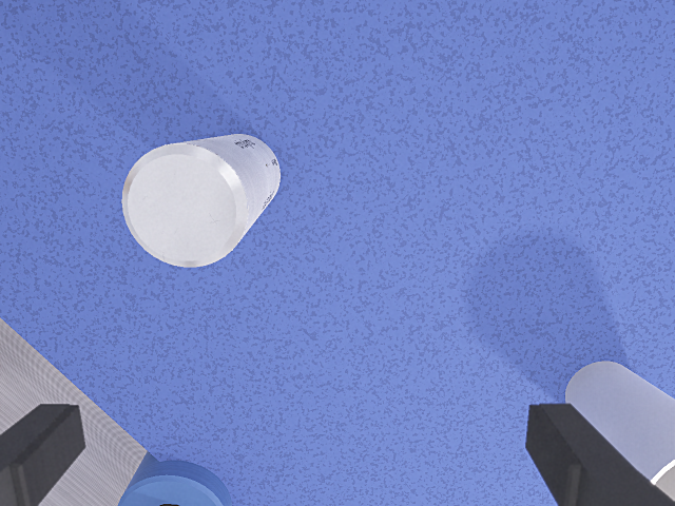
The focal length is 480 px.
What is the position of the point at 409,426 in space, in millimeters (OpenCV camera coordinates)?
(58, 139, 383)

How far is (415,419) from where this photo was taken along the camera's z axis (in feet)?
1.249

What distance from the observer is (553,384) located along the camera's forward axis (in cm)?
37.3

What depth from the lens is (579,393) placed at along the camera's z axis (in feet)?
1.160

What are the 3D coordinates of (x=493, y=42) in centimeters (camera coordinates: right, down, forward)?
(10.0, -13.5, 30.6)

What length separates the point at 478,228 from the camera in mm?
339

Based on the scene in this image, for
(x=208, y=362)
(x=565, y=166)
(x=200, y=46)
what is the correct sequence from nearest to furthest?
(x=200, y=46) < (x=565, y=166) < (x=208, y=362)

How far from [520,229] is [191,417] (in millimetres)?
290

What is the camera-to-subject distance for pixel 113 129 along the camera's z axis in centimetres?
31.9

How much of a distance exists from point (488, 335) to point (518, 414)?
2.94 inches

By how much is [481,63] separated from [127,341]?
319 millimetres

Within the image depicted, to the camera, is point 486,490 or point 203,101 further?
point 486,490

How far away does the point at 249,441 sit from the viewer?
38.6 cm

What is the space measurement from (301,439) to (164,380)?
0.118 meters

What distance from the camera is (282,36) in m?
0.304

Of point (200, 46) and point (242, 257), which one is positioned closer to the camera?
point (200, 46)

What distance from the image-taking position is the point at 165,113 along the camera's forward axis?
1.039 feet
